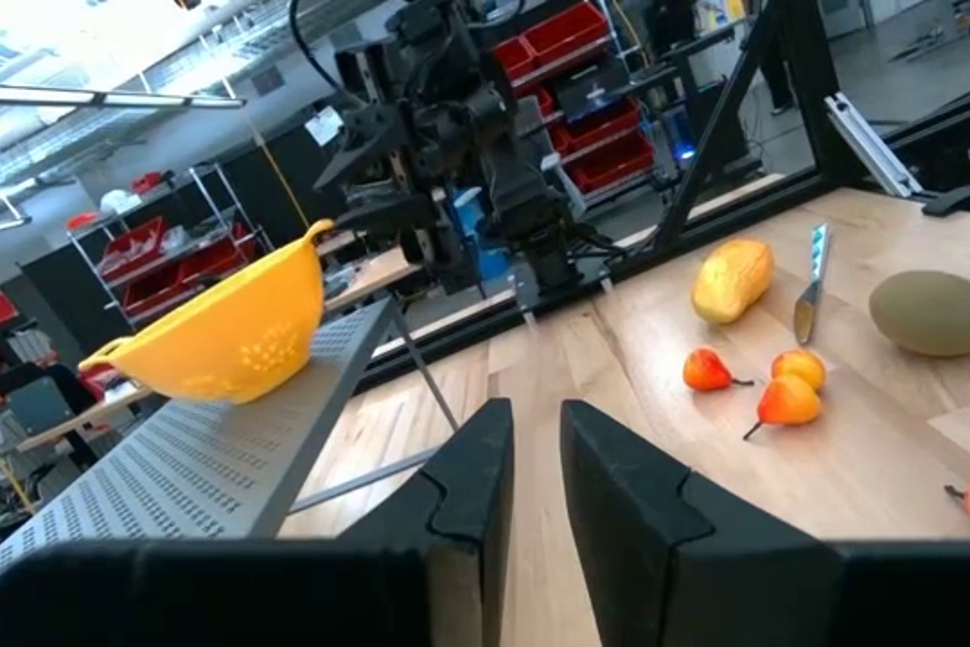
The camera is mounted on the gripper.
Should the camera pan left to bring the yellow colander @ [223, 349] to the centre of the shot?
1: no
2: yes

2

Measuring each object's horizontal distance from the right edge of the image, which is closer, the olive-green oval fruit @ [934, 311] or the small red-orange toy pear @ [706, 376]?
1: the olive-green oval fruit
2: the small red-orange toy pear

1

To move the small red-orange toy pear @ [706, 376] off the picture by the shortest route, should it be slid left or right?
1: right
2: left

1

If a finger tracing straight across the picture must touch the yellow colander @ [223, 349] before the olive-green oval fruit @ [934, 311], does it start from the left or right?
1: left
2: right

1

